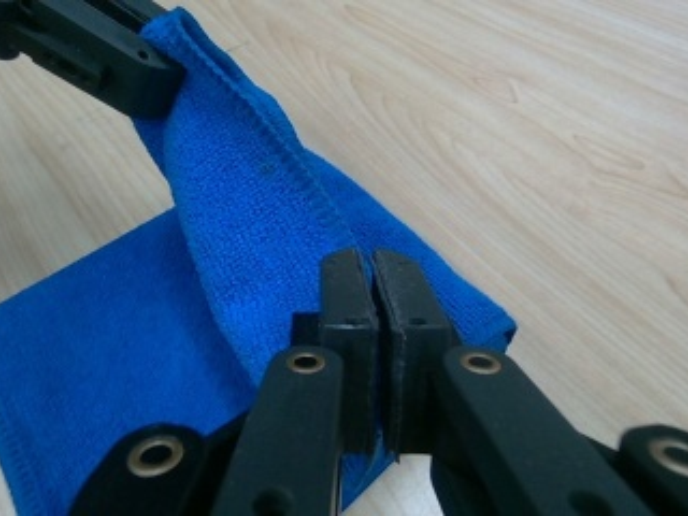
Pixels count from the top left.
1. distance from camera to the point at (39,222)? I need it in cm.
23.3 centimeters.
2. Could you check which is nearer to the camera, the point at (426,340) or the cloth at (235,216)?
The point at (426,340).
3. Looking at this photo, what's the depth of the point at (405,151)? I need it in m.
0.248 meters.
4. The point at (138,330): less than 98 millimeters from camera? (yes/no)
No.
